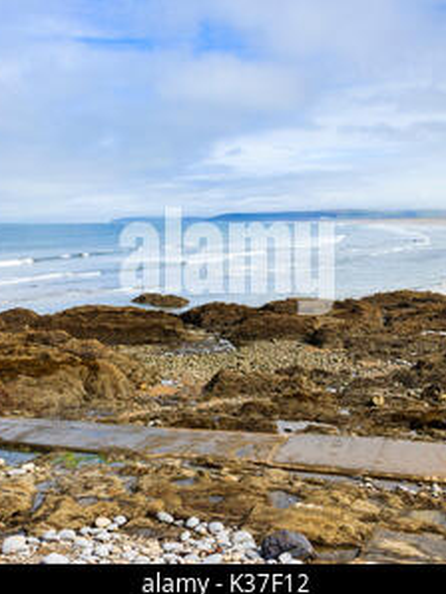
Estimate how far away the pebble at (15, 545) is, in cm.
462.7
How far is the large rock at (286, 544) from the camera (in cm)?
453.1
